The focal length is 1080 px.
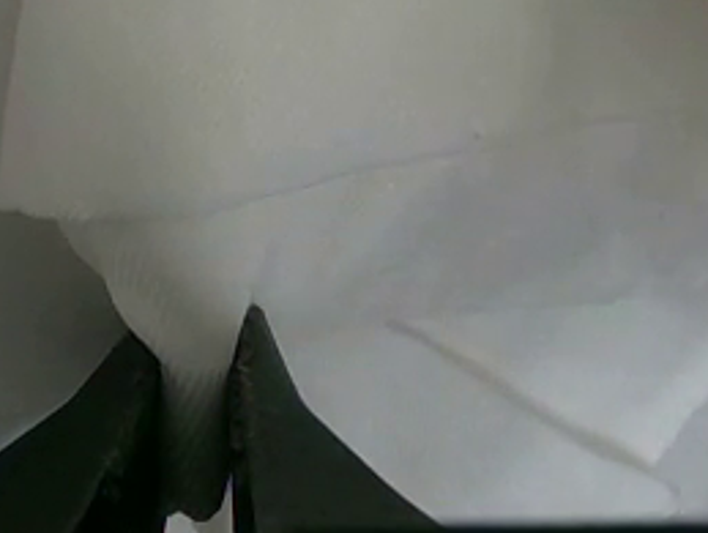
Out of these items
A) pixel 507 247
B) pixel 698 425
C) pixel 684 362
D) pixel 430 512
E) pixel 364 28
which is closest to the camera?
pixel 364 28

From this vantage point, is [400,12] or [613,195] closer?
[400,12]

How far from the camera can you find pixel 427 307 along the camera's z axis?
0.583 ft

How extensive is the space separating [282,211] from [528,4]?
56mm

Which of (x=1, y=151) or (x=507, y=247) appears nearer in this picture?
(x=1, y=151)

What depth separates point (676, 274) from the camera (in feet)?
0.745

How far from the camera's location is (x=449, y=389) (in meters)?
0.194

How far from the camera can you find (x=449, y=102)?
0.542ft

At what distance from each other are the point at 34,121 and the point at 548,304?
11.0cm

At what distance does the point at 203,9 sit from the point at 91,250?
0.033m

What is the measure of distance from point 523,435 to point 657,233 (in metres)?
0.047

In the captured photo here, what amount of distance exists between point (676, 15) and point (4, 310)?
0.132m

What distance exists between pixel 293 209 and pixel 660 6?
0.087m

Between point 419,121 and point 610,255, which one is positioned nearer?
point 419,121

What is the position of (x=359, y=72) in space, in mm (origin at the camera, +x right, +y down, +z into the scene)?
(1, -27, 149)

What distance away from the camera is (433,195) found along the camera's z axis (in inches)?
6.64

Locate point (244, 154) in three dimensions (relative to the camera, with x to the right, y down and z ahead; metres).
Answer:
(-0.014, -0.014, 0.136)

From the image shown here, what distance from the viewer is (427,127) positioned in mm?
163

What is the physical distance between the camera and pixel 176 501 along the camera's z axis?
117 mm

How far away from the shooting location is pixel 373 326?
0.566ft

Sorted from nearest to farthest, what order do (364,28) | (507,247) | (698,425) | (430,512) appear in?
(364,28) → (507,247) → (430,512) → (698,425)

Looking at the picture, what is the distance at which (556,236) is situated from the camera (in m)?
0.192

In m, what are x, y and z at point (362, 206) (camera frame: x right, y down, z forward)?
(0.001, -0.009, 0.158)
